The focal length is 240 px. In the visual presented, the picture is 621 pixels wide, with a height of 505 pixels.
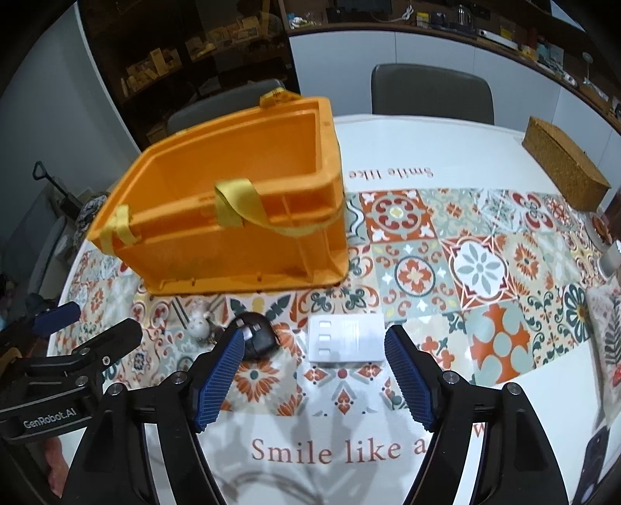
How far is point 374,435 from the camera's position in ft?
0.59

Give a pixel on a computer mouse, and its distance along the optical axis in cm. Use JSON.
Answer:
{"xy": [258, 336], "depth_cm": 22.4}

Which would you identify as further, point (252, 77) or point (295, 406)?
point (252, 77)

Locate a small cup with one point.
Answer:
(609,258)

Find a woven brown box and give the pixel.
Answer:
[563, 172]

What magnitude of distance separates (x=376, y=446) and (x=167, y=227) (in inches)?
10.90

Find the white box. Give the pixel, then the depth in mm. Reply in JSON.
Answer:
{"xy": [346, 338], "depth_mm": 220}

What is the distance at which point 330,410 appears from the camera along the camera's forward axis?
0.20 m

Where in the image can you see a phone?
[592, 462]

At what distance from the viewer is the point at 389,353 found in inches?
4.27

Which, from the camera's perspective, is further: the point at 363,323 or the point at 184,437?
the point at 363,323

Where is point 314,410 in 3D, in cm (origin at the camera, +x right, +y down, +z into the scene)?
(0.0, 13.7, 20.2)

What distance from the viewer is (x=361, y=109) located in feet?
2.64

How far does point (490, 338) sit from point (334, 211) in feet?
0.72

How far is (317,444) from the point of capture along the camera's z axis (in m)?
0.18

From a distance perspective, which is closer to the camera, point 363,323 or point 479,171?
point 363,323

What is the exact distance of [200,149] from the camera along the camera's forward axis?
0.943 feet

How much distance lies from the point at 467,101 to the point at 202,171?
0.67 m

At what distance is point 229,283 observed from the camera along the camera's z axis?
274 millimetres

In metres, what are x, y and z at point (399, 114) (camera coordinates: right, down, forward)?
(0.214, -0.386, 0.485)

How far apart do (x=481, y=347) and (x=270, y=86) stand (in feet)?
2.28

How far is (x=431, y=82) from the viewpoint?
422mm
